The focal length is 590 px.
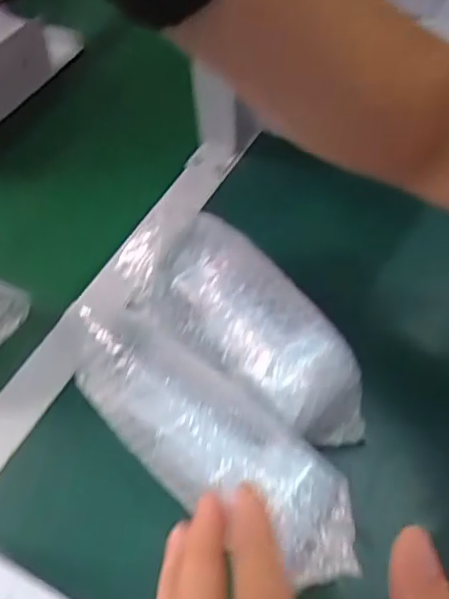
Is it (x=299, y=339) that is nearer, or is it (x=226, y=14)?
(x=226, y=14)

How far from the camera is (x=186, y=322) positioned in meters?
0.419

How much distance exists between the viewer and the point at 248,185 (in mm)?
553

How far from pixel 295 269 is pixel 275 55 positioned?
0.949 ft

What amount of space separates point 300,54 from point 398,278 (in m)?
0.272

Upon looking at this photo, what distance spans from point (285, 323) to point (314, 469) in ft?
0.311

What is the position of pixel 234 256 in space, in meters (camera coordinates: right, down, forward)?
(0.007, -0.030, 0.424)

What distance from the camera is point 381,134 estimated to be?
1.101 ft

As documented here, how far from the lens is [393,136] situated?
0.336 meters

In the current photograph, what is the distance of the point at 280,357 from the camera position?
1.172 feet

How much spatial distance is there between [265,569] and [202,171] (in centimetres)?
43.3

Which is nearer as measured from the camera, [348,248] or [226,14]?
[226,14]

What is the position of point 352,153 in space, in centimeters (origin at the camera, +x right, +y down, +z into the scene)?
(7.5, -8.5, 35.0)

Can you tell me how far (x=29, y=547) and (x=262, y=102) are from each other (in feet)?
0.988

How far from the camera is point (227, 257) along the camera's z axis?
0.425 m

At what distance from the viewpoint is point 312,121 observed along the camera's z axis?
0.331 metres

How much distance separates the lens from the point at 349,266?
534mm

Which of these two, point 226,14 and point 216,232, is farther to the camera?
point 216,232

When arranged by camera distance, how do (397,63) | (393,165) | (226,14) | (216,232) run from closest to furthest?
(226,14), (397,63), (393,165), (216,232)

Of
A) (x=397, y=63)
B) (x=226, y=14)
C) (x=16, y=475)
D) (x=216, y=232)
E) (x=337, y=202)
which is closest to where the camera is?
(x=226, y=14)

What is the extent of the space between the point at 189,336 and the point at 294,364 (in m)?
0.092

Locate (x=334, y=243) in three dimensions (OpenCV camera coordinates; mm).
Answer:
(98, -50, 531)

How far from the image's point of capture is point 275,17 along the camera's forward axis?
0.852ft
